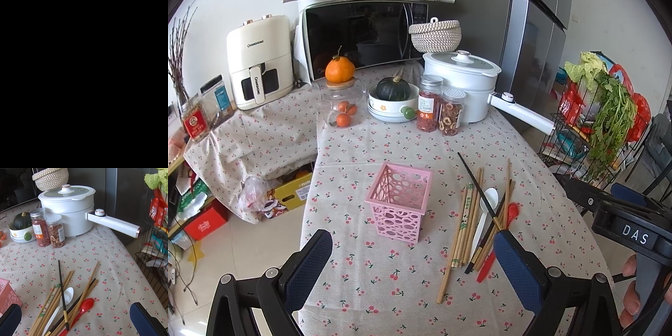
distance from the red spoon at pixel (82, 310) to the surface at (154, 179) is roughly 0.446 m
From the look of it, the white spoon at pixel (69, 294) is 0.324 m from the camera.
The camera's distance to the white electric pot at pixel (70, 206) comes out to 0.439 m.
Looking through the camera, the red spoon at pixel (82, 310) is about 0.293 m away.
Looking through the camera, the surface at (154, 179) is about 0.310 m away.
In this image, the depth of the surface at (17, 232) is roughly 0.473 m.
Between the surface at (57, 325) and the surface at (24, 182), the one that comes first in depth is the surface at (57, 325).
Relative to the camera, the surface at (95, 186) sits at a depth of 0.681 m.
